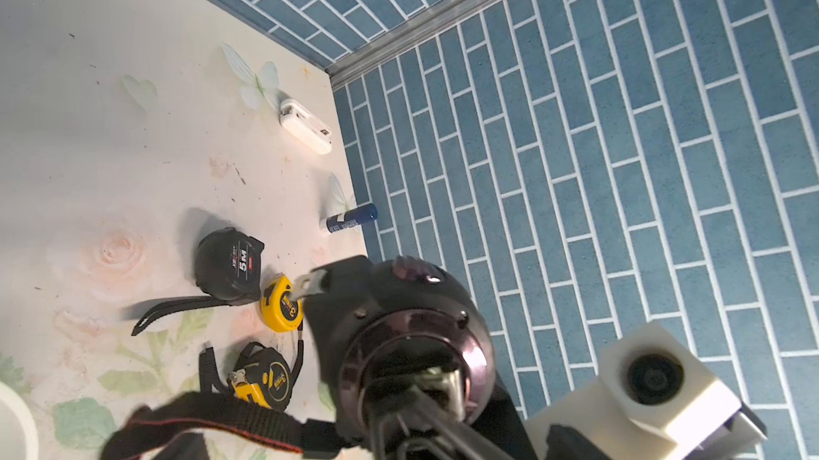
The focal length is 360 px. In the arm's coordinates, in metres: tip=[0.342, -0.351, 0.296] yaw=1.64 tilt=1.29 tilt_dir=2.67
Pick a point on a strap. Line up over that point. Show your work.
Strap: at (175, 306)
Going straight down, the gripper lands at: (14, 439)
Error right in the picture ≈ 0.102 m
Error up in the picture ≈ 0.106 m
Picture right, in the arm's axes = (cos(yaw), sin(yaw)) = (cos(1.64), sin(1.64)) = (-0.069, 0.998)
Picture up, in the arm's axes = (-sin(yaw), cos(yaw)) = (-0.998, -0.069)
Move = error right × picture right + error up × picture up = 0.102 × (-0.069, 0.998) + 0.106 × (-0.998, -0.069) = (-0.113, 0.094) m
Target = tip + move = (0.342, -0.351) + (-0.113, 0.094) = (0.229, -0.257) m
Distance to move = √((-0.113)² + 0.094²) = 0.147 m
Already lined up (within 0.02 m)? 0.147 ≥ 0.02, so no
